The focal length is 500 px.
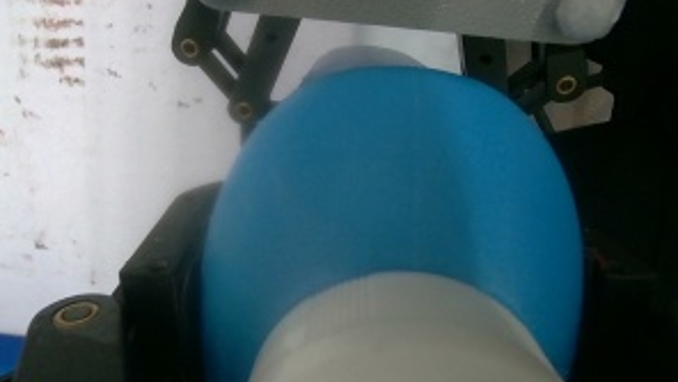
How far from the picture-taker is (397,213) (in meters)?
0.070

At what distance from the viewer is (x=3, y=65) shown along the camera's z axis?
30.8cm

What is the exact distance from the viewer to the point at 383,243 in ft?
0.225

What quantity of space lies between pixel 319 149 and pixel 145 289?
0.033 metres

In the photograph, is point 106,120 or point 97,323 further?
point 106,120

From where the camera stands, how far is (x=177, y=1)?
305 mm

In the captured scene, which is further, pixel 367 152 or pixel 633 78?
pixel 633 78

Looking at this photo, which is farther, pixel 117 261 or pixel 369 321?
pixel 117 261

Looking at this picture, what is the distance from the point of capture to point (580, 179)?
1.506ft

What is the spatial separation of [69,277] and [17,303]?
54 millimetres

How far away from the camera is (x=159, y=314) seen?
0.074 m

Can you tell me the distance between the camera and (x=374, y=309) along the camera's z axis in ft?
0.188

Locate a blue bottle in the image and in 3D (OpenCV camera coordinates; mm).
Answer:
(401, 220), at (9, 4, 70)

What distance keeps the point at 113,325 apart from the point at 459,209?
0.051m

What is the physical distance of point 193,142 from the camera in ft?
1.095

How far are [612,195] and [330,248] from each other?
0.440 m

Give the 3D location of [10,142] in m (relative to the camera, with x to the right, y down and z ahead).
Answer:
(-0.226, -0.033, 0.328)

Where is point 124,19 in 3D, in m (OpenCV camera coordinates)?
(-0.136, -0.109, 0.306)
